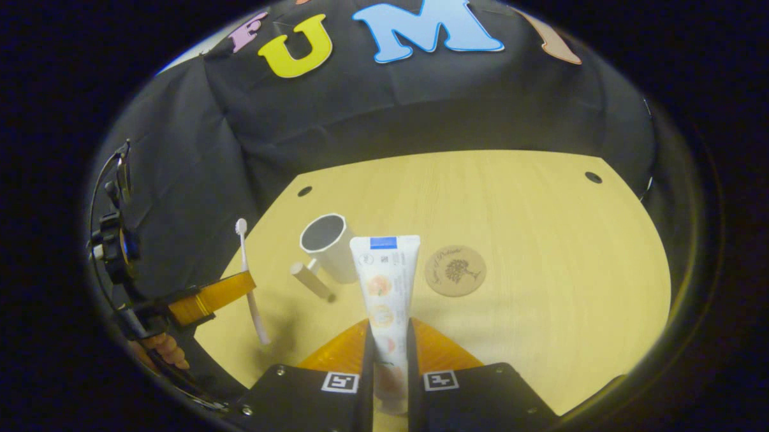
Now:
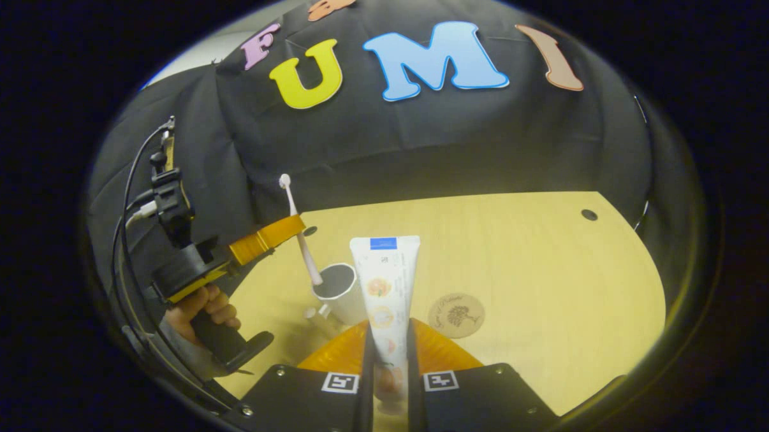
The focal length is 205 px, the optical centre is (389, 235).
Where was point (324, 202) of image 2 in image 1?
[319, 162]
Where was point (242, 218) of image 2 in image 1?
[237, 185]
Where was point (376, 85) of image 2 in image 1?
[367, 49]
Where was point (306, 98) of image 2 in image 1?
[296, 67]
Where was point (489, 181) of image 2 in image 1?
[488, 138]
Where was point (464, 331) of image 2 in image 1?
[464, 288]
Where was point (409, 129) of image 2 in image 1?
[403, 86]
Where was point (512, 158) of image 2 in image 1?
[511, 116]
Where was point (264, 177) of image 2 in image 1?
[258, 147]
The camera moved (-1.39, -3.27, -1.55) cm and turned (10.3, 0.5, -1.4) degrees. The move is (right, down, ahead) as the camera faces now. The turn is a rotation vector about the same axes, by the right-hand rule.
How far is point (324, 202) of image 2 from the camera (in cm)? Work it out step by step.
In image 1: (319, 162)
Lens distortion: too large to triangulate
Depth ≈ 78.9 cm
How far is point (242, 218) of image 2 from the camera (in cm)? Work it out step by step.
In image 1: (237, 185)
Lens distortion: too large to triangulate
Depth ≈ 81.6 cm
